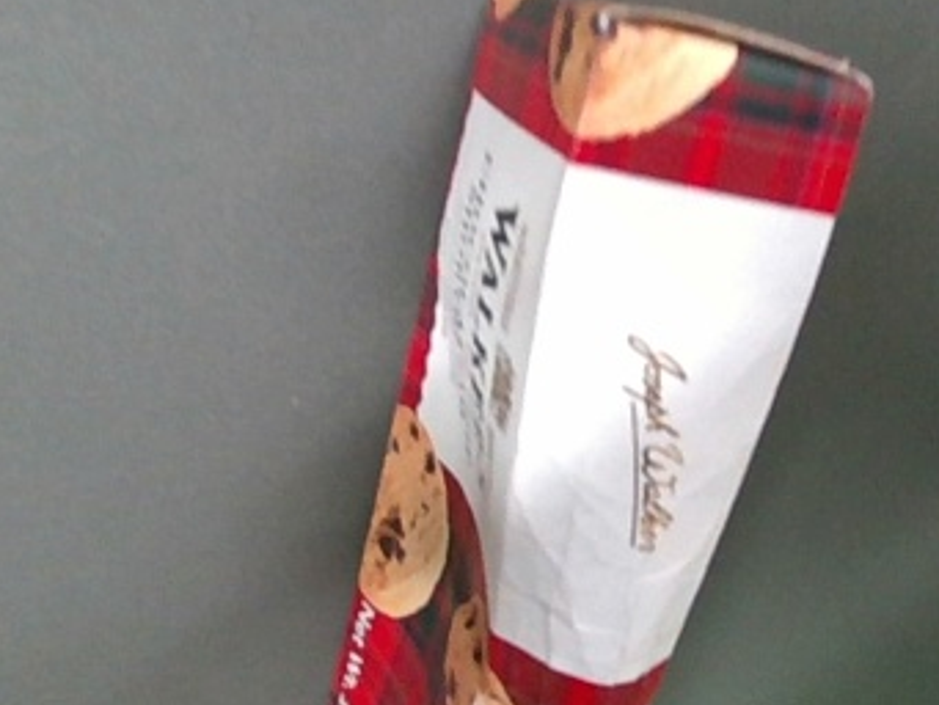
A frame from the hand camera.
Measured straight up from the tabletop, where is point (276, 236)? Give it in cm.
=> Relative to the tabletop, the height of point (276, 236) is 0.0cm.
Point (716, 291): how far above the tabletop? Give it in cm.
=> Relative to the tabletop, the height of point (716, 291) is 8.8cm.
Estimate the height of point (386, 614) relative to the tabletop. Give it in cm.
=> Measured up from the tabletop, point (386, 614) is at 1.8cm.
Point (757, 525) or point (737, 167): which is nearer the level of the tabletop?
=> Of point (757, 525) and point (737, 167), point (757, 525) is lower.
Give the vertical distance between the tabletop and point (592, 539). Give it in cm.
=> Point (592, 539) is 9.1cm above the tabletop.
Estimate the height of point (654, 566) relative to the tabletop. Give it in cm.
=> Point (654, 566) is 9.3cm above the tabletop.
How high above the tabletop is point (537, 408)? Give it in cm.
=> Relative to the tabletop, the height of point (537, 408) is 8.6cm.
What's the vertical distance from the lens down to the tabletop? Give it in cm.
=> The lens's height over the tabletop is 22.0cm.
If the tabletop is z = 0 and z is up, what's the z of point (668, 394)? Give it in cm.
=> Measured up from the tabletop, point (668, 394) is at 9.0cm.
